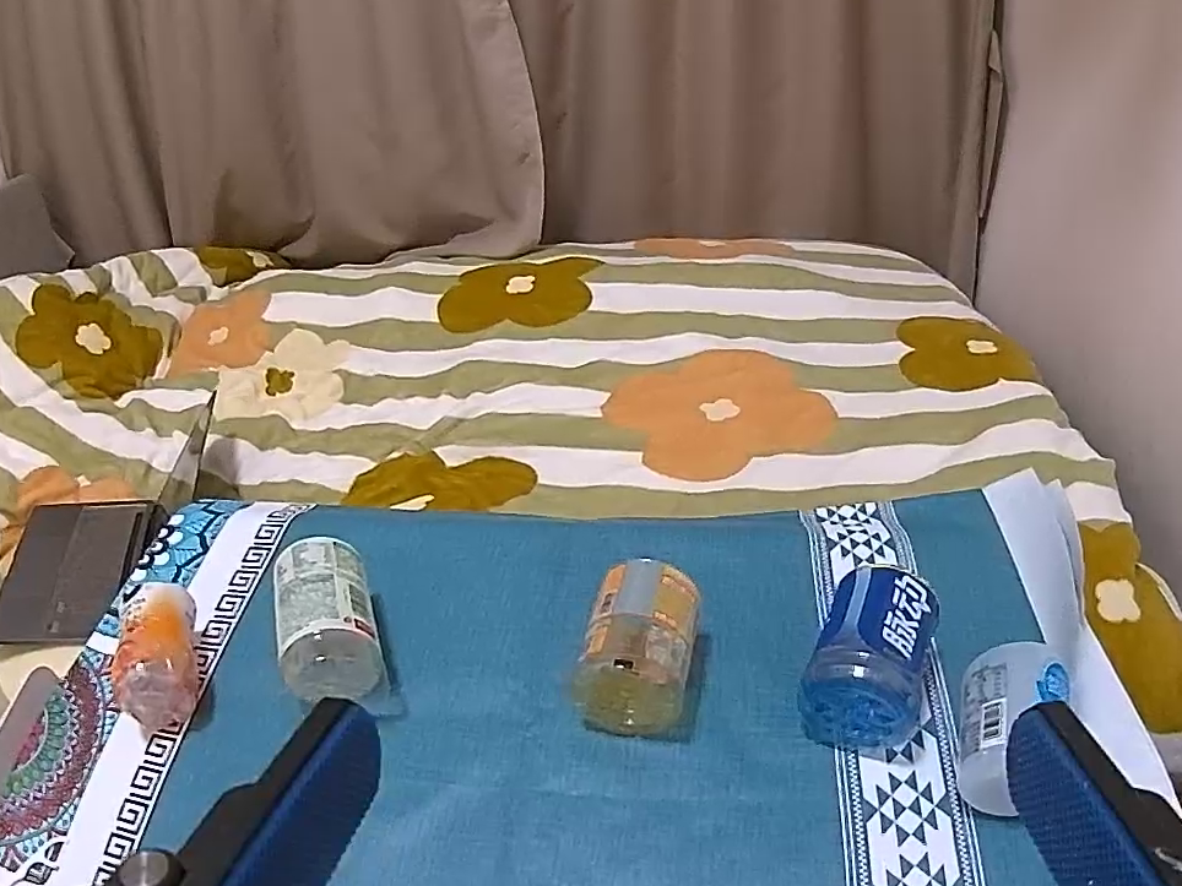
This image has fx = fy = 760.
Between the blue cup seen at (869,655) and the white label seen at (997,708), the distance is seven centimetres.
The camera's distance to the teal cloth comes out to thirty-five centimetres.
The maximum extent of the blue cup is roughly ten centimetres.
